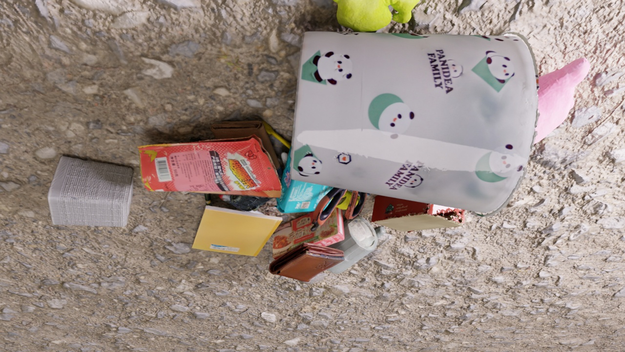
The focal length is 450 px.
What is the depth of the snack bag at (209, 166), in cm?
70.0
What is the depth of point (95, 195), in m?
0.71
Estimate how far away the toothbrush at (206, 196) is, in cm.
78.4
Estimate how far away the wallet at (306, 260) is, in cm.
86.9
